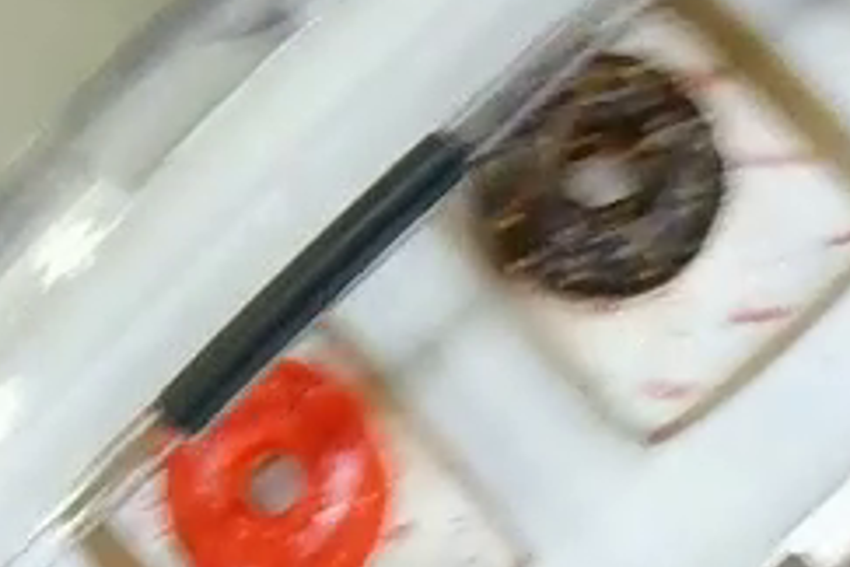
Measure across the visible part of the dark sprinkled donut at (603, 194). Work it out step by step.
Physical size ~ 9.0 cm
Edges: (513, 274), (699, 109)
Size in the image = sqrt((699 - 513)**2 + (274 - 109)**2) = 249 px
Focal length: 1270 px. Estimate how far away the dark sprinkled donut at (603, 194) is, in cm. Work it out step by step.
Distance = focal length * physical size / size in the image = 1270 * 9.0 / 249 = 45.9 cm
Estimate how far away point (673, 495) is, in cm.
45.6
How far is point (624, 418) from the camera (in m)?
0.461
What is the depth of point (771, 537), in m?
0.441
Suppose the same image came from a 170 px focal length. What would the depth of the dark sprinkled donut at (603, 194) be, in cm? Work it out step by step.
Distance = focal length * physical size / size in the image = 170 * 9.0 / 249 = 6.1 cm
